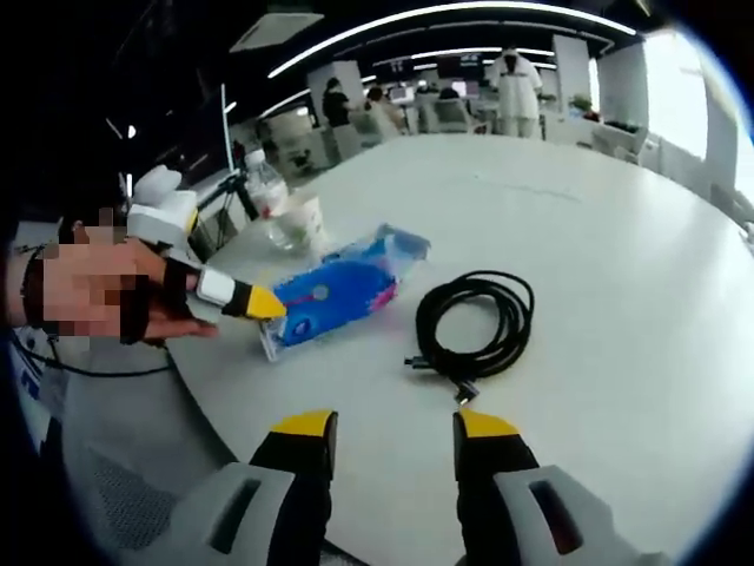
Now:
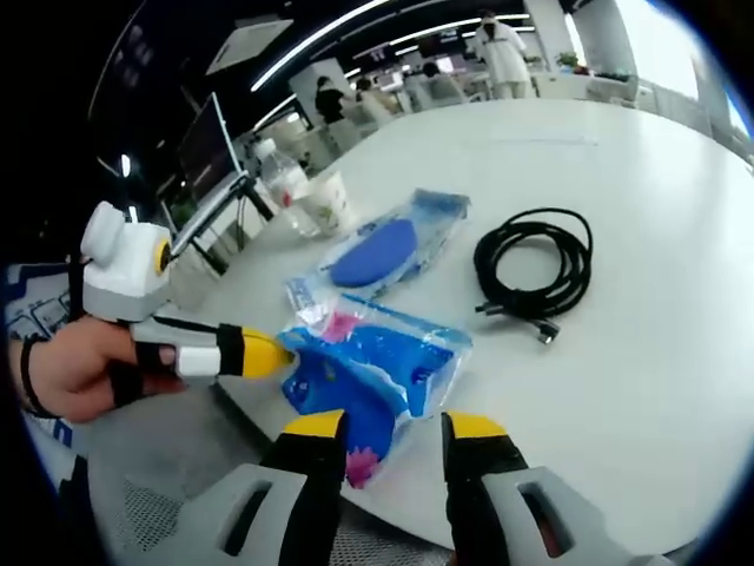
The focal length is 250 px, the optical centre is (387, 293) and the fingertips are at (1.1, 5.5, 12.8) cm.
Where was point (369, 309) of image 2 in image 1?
[312, 342]
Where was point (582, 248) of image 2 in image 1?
[525, 315]
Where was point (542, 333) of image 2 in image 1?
[460, 394]
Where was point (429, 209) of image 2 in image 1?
[390, 246]
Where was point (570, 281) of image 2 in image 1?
[503, 347]
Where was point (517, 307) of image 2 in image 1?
[443, 367]
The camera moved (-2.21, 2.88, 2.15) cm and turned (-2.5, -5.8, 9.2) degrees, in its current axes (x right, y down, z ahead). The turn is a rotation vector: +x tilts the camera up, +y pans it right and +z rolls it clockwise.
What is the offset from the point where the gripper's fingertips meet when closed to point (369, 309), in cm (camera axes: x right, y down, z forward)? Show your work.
Same point in image 1: (312, 342)
Lens distortion: too large to triangulate
Depth ≈ 19.0 cm
Right of the camera = (x - centre x) · depth / focal length = (369 - 387) · 19.0 / 250 = -1.4 cm
Down from the camera = (y - centre y) · depth / focal length = (309 - 293) · 19.0 / 250 = 1.2 cm
From the fingertips = (right, down, depth) - fingertips = (-1.4, 1.2, 19.0) - (1.1, 5.5, 12.8) = (-2.5, -4.3, 6.2) cm
If I closed now, would that point be between the fingertips? no
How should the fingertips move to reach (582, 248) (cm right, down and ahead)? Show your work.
Same point in image 1: (525, 315)
Lens distortion: too large to triangulate
Depth ≈ 16.3 cm
Right of the camera ≈ 16.6 cm
Down from the camera ≈ -3.9 cm
From the fingertips = (right, down, depth) - fingertips = (16.6, -3.9, 16.3) - (1.1, 5.5, 12.8) = (15.5, -9.4, 3.5) cm
If I closed now, would that point be between the fingertips? no
